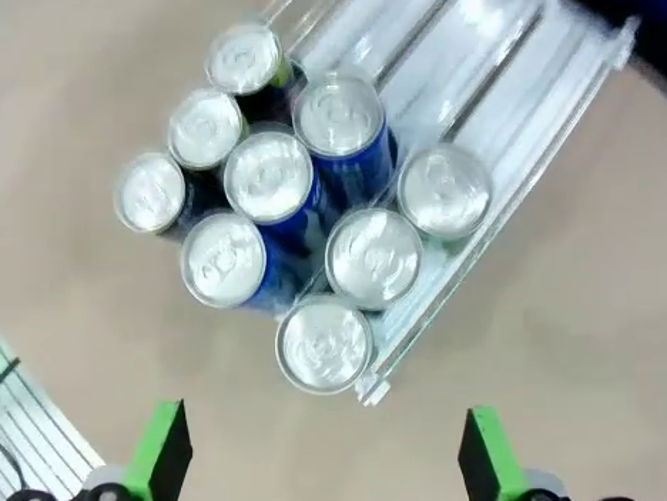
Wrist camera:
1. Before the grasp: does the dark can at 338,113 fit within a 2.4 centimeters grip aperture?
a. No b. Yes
a. No
